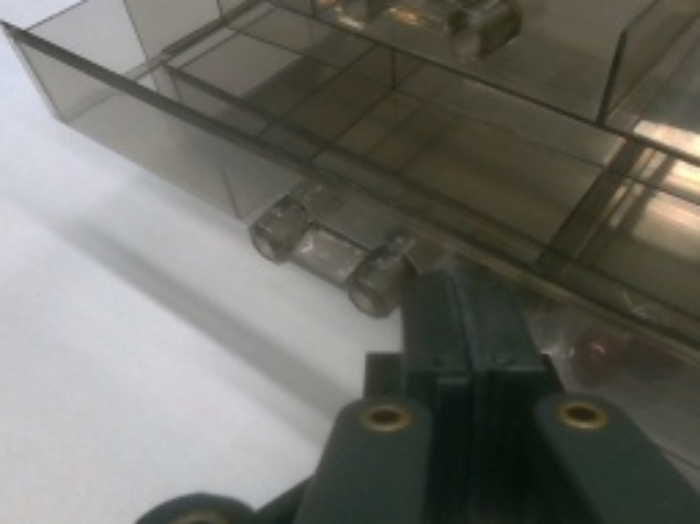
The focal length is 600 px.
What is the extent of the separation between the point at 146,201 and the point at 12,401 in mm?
80

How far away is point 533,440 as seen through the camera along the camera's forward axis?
0.067 m

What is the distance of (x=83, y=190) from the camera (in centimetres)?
22.5

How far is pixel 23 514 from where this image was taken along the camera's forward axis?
0.149m

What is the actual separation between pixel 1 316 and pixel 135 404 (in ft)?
0.195

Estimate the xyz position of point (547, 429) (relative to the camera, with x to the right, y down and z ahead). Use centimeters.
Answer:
(2.2, 1.9, 6.5)

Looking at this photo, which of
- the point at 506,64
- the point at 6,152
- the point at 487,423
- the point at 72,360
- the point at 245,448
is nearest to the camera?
the point at 487,423

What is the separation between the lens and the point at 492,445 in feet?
0.248

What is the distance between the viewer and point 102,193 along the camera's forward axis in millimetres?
223

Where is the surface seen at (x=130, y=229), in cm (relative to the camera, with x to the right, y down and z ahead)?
(-7.4, -1.1, 21.0)

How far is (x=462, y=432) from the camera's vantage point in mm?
76

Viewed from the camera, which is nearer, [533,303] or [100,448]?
[533,303]

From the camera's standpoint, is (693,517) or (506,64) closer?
(693,517)

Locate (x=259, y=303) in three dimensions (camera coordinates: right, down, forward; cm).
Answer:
(-2.7, 1.3, 18.3)

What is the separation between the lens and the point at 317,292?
0.183 meters

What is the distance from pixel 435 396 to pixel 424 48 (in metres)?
0.076

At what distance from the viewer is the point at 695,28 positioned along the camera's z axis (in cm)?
8.8

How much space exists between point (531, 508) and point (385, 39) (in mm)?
98

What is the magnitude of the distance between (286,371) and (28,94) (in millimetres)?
190

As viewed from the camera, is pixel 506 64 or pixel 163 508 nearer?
pixel 163 508

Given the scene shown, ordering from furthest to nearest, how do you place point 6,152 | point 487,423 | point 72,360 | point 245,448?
point 6,152 > point 72,360 > point 245,448 > point 487,423

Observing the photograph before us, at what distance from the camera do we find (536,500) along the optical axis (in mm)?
69
